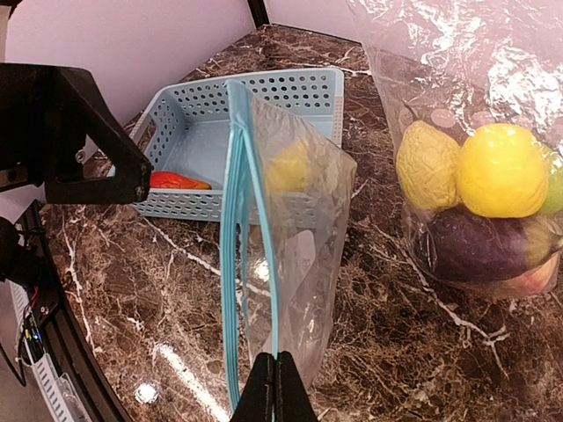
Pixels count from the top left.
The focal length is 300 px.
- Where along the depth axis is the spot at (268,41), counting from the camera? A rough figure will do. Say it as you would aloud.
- twenty-four inches
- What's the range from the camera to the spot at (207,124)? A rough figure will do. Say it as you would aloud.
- nineteen inches
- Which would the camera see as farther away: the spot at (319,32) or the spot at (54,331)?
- the spot at (319,32)
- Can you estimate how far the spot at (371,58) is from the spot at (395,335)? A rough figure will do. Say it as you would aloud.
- ten inches
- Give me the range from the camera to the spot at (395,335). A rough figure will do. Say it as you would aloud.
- ten inches
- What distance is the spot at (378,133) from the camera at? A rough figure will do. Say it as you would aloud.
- sixteen inches
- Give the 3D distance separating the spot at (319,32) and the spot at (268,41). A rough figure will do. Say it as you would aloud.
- five inches
